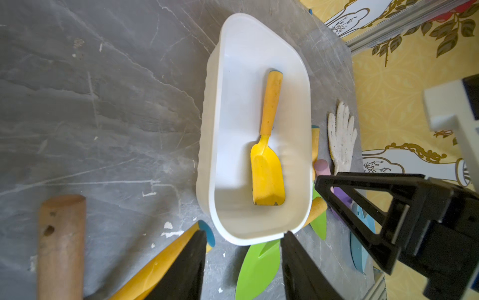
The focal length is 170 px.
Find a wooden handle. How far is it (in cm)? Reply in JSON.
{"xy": [275, 76], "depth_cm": 27.2}
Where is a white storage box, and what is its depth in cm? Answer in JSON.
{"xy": [250, 51], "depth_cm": 25.0}
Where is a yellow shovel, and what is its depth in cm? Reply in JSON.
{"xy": [268, 184], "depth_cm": 25.1}
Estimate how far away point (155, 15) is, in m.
0.200
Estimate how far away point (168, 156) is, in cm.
19.2
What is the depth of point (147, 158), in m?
0.180
